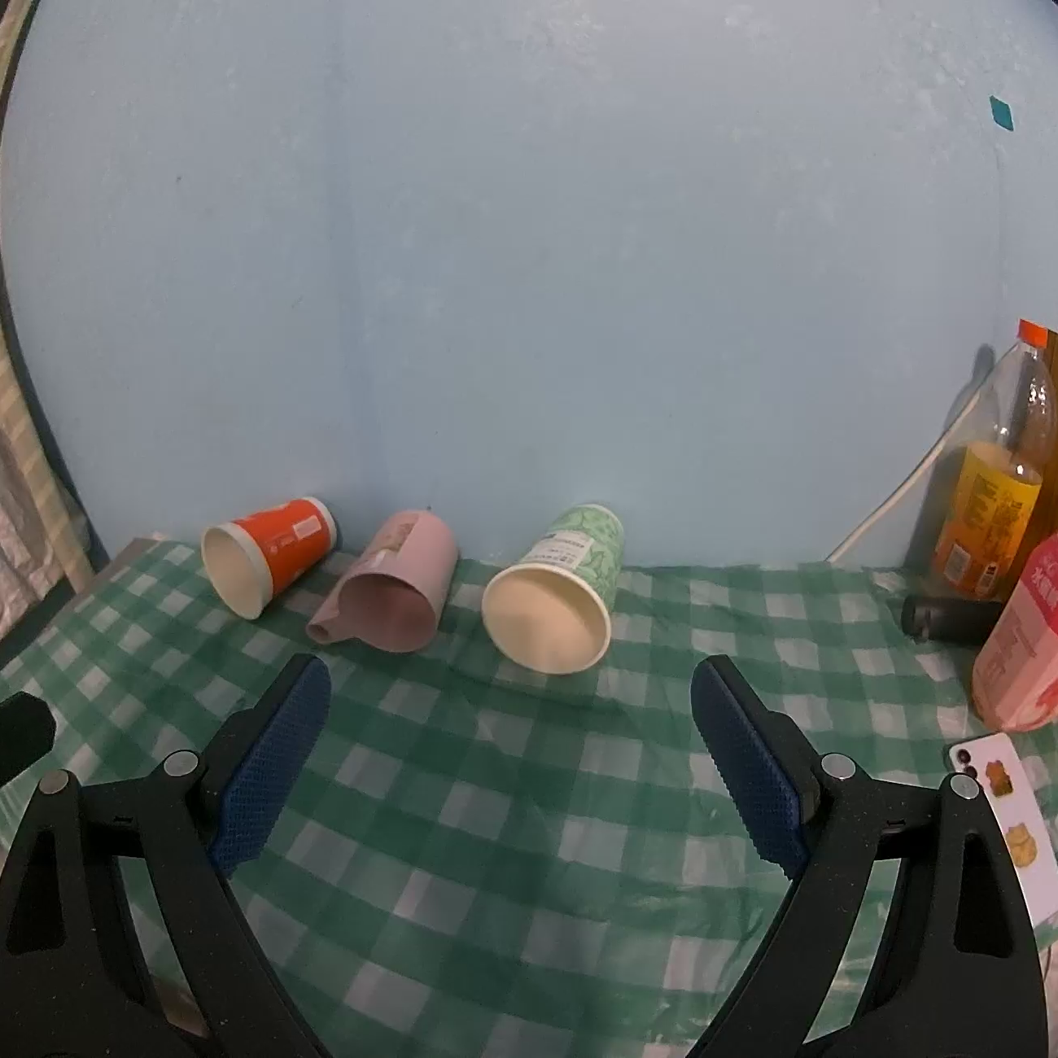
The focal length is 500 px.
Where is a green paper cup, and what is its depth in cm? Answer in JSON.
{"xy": [548, 608], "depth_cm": 38.2}
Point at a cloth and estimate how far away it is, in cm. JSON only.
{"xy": [502, 857], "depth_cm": 22.4}
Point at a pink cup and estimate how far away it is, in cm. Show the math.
Position in the image: (390, 601)
Edge pixels: (363, 641), (445, 524)
Apparent size = sqrt((445 - 363)^2 + (641 - 524)^2) = 143 px
True size ≈ 11.2 cm
Distance from the camera = focal length * true size / apparent size = 500 * 11.2 / 143 = 39.2 cm
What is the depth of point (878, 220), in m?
0.25
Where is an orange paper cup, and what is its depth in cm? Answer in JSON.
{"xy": [254, 556], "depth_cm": 35.8}
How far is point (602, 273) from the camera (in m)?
0.32
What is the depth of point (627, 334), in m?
0.34
